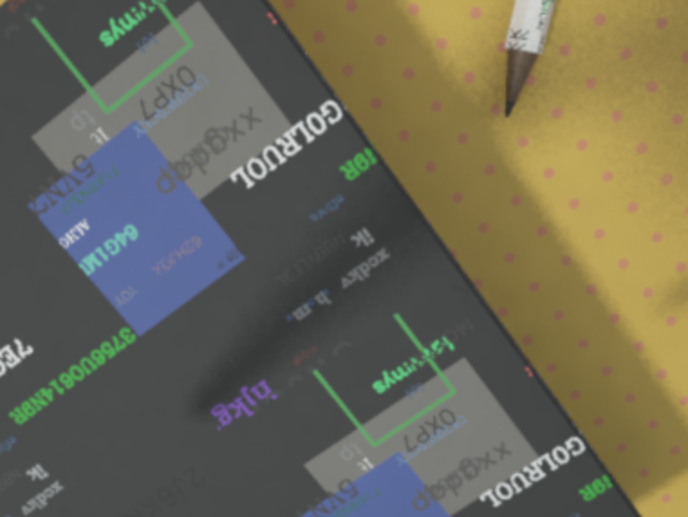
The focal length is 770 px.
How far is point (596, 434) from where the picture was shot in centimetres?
21.7

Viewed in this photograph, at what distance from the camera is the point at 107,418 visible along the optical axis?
0.584 ft

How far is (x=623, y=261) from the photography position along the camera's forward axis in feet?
0.673

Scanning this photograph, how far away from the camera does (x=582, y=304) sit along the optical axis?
0.682 feet

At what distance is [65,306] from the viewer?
0.171m

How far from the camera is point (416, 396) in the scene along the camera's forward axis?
0.178 meters

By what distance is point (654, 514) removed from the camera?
0.224 m

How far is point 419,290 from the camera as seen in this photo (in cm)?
17.2

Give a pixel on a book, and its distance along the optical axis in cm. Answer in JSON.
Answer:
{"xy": [174, 311], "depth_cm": 17.2}
